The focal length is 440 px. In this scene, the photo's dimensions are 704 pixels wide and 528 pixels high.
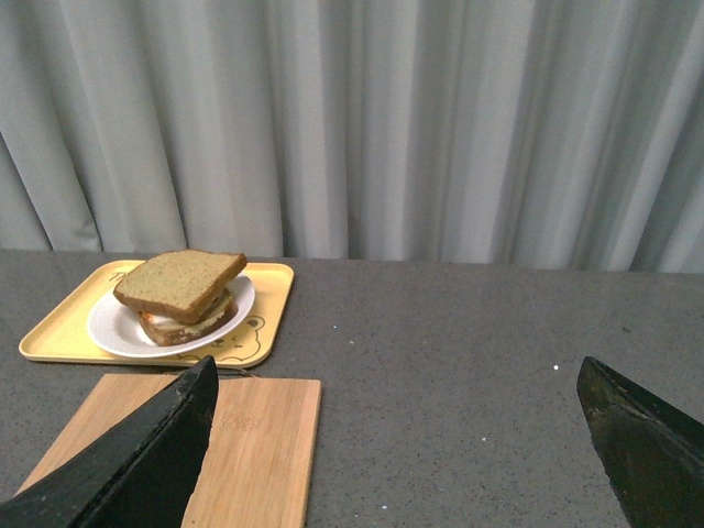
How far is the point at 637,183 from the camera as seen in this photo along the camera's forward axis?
63.9 cm

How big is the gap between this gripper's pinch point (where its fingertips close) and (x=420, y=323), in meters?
0.49

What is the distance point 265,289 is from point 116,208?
29.3cm

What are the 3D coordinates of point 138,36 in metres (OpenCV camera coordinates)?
(-0.287, -0.311, 0.580)

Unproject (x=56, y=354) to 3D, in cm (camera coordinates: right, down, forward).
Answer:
(-35.9, 10.4, 52.6)

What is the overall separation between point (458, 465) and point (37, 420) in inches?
16.56

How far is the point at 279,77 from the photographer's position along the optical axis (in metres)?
0.61

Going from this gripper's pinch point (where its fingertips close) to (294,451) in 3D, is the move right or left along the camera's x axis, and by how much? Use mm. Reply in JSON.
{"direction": "left", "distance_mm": 59}

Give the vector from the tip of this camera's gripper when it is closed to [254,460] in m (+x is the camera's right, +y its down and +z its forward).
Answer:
(-0.093, 0.143, 0.277)

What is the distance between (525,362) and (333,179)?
0.37 metres

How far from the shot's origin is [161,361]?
50.9 cm

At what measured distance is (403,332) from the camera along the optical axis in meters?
0.56

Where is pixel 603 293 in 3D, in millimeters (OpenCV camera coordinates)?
(370, 35, 643)

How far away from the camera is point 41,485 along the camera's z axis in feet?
0.21

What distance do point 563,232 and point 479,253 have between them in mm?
133

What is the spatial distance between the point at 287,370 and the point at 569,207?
1.594ft

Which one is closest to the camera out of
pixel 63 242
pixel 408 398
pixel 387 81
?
pixel 408 398

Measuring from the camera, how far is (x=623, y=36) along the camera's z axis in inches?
21.58

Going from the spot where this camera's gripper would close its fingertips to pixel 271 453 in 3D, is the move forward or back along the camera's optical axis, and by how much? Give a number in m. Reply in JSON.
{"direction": "forward", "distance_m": 0.284}

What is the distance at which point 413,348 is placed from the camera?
534mm

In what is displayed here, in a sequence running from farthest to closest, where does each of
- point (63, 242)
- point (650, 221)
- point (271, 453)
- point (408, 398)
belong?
point (63, 242) > point (650, 221) > point (408, 398) > point (271, 453)

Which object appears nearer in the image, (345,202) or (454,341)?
(454,341)

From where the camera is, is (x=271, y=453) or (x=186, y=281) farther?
(x=186, y=281)

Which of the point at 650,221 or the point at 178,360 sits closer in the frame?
the point at 178,360

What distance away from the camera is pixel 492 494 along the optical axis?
371 mm

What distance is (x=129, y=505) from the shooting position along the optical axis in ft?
0.22

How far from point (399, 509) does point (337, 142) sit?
484 mm
